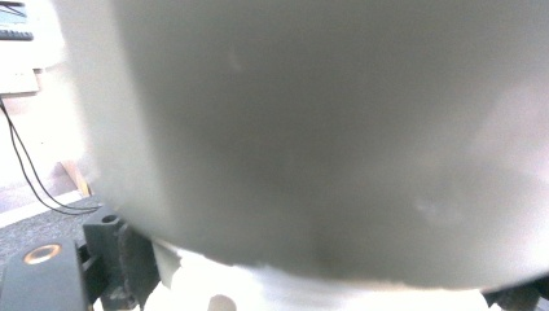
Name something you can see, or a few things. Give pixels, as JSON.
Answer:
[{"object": "tumbler wall", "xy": [324, 130]}]

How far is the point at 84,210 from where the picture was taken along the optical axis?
53.49 inches

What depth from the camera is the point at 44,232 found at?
3.970 ft

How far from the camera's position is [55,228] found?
48.65 inches
